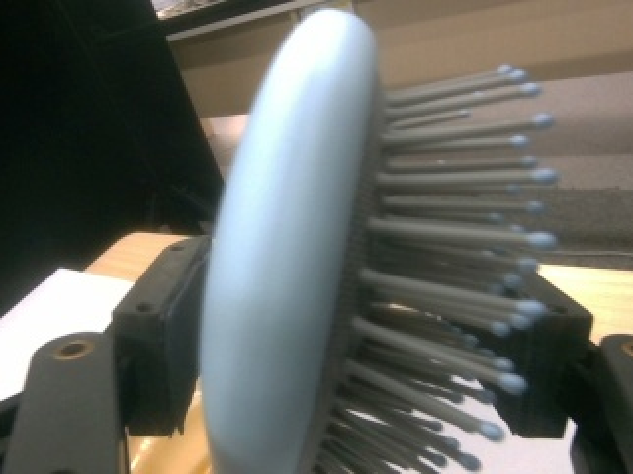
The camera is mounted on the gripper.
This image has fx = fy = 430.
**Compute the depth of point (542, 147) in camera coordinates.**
That's 163.3 centimeters.

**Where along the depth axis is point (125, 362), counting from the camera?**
The camera is 7.6 centimeters from point (125, 362).

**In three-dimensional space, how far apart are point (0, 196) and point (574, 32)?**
Around 159.3 centimeters, point to point.

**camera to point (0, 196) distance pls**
Estimated at 104.8 centimeters.

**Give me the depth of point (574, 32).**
Somewhere near 121.8 centimeters.

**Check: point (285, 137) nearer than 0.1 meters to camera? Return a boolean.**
True

